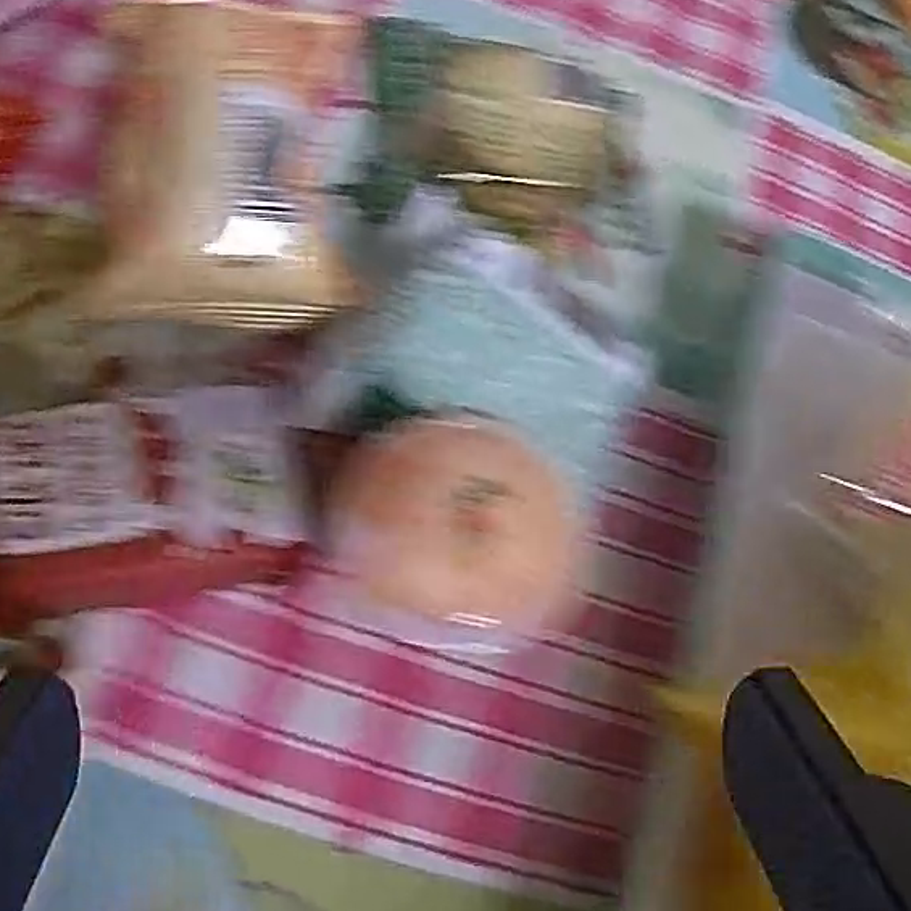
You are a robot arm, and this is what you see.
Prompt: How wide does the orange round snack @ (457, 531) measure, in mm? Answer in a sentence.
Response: A grasp on the orange round snack @ (457, 531) requires a jaw opening of about 47 millimetres.

